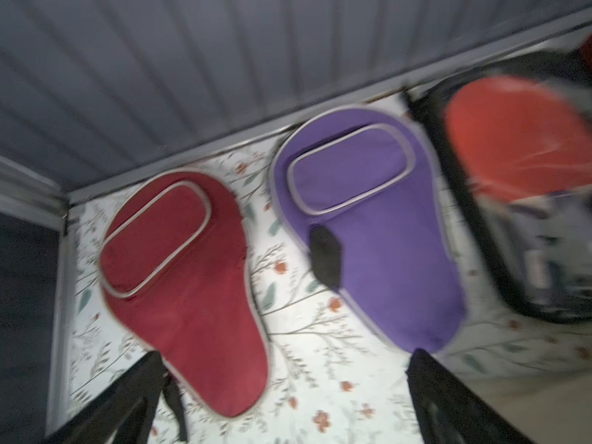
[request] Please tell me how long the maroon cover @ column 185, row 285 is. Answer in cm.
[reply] 25.1 cm.
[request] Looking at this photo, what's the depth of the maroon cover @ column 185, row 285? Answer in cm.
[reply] 27.8 cm.
